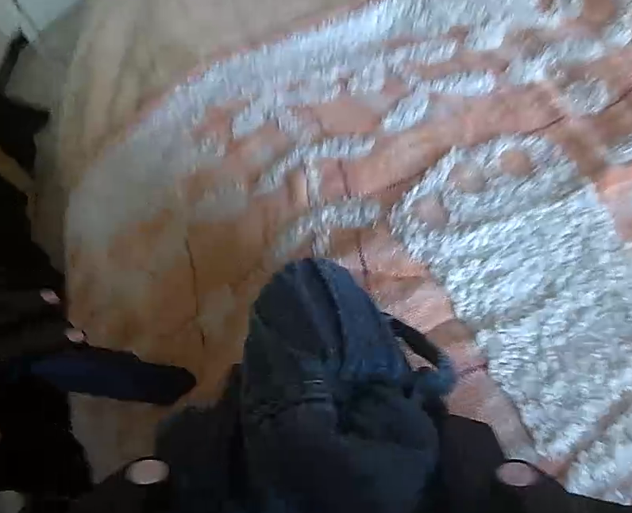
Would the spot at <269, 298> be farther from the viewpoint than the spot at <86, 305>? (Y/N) N
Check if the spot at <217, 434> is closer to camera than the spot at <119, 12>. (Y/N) Y
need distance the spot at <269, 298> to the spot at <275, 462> roughly 3.9 centimetres
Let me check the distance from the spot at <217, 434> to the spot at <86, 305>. Roughly 16.2 centimetres.
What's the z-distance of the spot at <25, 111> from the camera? Maybe 118.5 centimetres.
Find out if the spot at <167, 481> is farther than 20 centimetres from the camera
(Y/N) N
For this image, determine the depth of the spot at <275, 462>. 8.4 centimetres or so.
